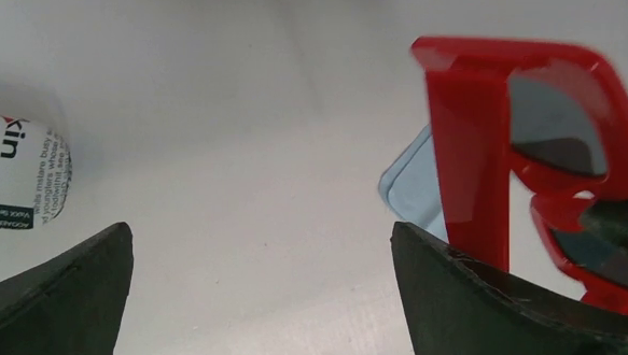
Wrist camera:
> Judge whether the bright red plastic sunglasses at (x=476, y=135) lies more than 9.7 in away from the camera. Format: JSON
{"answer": false}
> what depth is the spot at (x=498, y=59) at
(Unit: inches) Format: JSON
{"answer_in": 3.7}
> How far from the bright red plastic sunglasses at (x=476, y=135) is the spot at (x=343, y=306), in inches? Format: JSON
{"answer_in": 8.6}
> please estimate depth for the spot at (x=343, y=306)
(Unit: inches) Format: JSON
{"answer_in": 11.8}
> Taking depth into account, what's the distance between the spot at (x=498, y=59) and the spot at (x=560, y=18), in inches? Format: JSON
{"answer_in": 11.6}
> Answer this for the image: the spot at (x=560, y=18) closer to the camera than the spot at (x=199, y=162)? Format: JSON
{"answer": false}
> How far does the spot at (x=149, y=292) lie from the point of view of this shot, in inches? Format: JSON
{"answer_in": 10.6}
